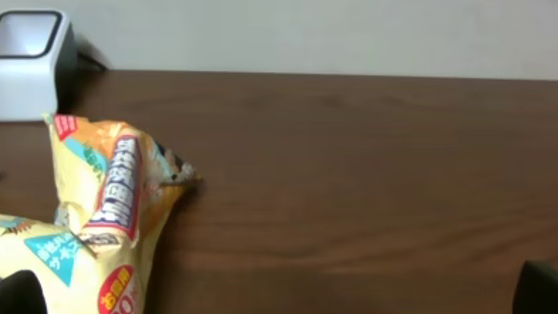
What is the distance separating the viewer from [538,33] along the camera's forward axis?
22.77 inches

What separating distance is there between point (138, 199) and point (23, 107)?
0.888ft

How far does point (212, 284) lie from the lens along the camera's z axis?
0.305 metres

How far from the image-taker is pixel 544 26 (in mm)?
573

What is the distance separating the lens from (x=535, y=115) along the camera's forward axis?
523 millimetres

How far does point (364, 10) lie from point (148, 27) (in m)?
0.268

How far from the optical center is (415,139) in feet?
1.537

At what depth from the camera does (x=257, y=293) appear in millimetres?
301

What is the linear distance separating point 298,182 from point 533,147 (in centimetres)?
24.9

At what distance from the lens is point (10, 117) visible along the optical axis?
465 mm

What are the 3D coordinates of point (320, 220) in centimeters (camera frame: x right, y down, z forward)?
(3.2, 5.0, 36.1)

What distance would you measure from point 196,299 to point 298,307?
0.065 metres

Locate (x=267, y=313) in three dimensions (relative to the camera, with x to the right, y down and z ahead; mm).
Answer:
(-7, 97, 288)

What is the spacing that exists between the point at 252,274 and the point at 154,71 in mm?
369

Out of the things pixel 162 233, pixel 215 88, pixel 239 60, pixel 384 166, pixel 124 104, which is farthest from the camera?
pixel 239 60

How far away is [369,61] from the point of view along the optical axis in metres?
0.595

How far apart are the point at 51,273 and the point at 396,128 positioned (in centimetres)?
36.5

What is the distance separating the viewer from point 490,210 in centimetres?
37.8

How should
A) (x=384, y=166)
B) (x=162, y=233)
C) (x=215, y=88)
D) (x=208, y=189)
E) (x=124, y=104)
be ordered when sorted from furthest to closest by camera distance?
(x=215, y=88), (x=124, y=104), (x=384, y=166), (x=208, y=189), (x=162, y=233)

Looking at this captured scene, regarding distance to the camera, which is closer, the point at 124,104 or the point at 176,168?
the point at 176,168

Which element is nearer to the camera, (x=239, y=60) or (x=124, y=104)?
(x=124, y=104)

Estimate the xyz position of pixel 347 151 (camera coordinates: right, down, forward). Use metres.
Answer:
(0.065, -0.006, 0.446)
